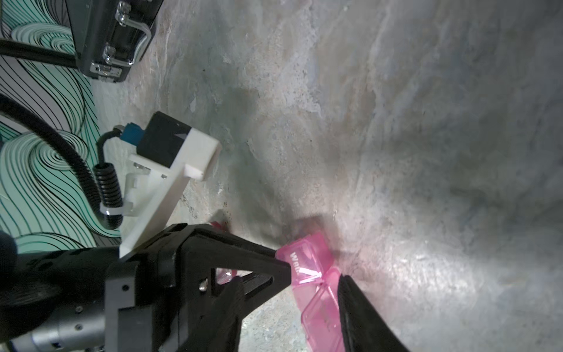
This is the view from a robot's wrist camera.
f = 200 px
Question: Along the viewing direction, how far away is the spot at pixel x=207, y=334 (cm)?
Answer: 6.2 centimetres or so.

Question: how far away is the spot at pixel x=395, y=35 from the spot at pixel x=330, y=241
In cm, please.
Answer: 13.8 centimetres or so.

Question: Looking at this photo, what's the depth of the spot at pixel x=415, y=339 (cm)?
Answer: Its depth is about 13.1 centimetres.

Question: Checking: how far is the spot at pixel x=330, y=241 from my camera right now (cm)?
Answer: 16.0 centimetres.

Question: Okay, how far behind the spot at pixel x=487, y=139 does the spot at pixel x=427, y=289 sit (cm)?
Answer: My estimate is 2.3 centimetres.

